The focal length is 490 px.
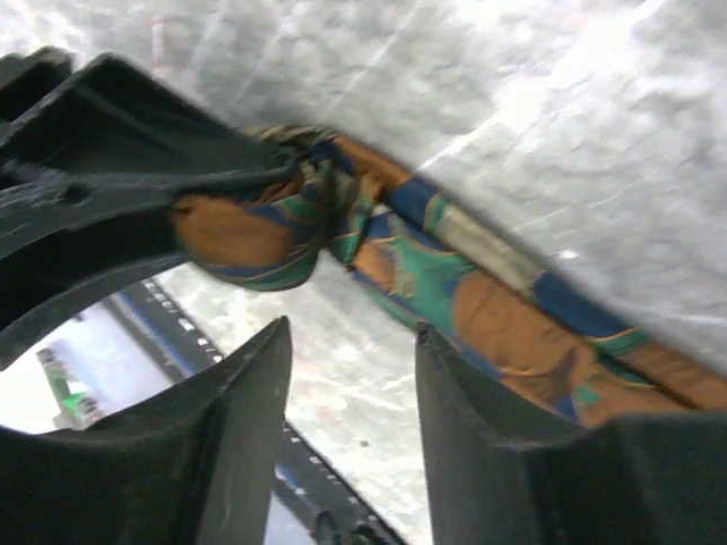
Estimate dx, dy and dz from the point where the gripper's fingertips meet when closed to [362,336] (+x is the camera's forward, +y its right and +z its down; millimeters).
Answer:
(99, 3, 14)

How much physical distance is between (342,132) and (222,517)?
0.15 metres

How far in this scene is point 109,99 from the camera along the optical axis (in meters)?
0.18

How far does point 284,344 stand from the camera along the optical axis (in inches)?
5.43

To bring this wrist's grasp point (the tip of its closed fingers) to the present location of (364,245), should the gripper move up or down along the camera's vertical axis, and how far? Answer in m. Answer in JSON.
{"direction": "up", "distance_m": 0.029}

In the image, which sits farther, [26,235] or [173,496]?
[26,235]

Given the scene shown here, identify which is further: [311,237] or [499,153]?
[311,237]

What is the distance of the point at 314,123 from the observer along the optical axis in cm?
20.0

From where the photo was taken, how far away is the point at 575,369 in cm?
16.1

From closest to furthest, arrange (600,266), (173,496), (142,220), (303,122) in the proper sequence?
(173,496) → (600,266) → (142,220) → (303,122)

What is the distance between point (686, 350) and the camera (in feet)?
0.48

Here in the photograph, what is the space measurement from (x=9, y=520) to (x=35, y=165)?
156 mm

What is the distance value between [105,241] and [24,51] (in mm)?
264

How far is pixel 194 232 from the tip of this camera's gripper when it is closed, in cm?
7.0

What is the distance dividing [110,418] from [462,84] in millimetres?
131

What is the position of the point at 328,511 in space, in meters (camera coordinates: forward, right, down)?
(0.375, -0.026, 0.182)

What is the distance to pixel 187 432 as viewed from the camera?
7.0 centimetres

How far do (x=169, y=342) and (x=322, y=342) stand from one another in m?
0.21

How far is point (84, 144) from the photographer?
0.569 ft

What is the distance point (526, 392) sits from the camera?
17.8 cm

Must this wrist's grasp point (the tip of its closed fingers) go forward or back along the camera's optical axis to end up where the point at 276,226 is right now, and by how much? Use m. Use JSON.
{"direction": "forward", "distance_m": 0.028}

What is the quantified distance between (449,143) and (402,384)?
128mm

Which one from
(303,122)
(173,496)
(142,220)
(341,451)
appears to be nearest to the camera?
(173,496)

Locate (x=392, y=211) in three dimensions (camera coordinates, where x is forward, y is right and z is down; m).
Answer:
(0.183, 0.011, -0.023)

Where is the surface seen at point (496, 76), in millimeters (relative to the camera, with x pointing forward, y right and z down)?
(144, 39, -58)

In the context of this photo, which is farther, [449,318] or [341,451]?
[341,451]

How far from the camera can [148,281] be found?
0.40 m
